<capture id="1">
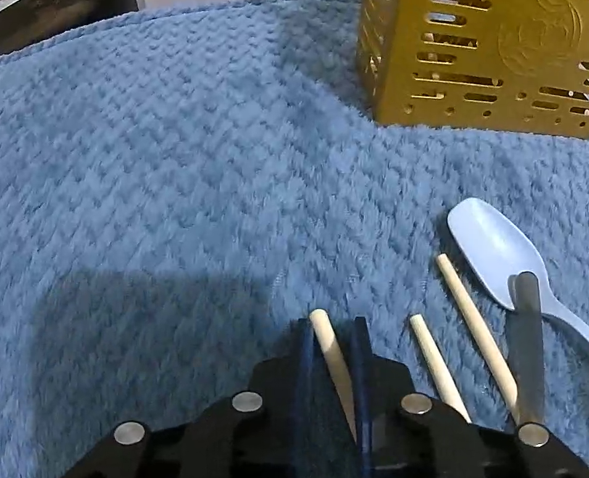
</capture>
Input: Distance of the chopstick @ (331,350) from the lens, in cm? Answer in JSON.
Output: {"result_cm": 12.3}
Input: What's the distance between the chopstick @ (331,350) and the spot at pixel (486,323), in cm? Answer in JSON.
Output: {"result_cm": 6.0}
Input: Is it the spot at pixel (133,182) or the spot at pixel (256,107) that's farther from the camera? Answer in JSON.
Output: {"result": "spot at pixel (256,107)"}
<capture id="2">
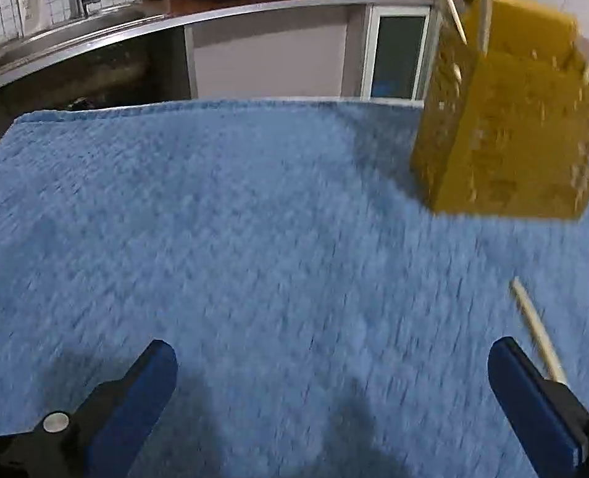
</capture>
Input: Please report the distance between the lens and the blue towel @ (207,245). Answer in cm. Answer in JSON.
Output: {"result_cm": 24.9}
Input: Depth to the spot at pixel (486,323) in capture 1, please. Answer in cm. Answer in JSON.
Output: {"result_cm": 12.7}
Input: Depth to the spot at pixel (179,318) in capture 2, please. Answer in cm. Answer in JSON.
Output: {"result_cm": 20.9}
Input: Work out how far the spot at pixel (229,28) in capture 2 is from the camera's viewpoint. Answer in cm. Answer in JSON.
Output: {"result_cm": 90.5}
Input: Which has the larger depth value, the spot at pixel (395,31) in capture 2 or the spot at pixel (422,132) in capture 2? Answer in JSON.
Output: {"result": "spot at pixel (395,31) in capture 2"}
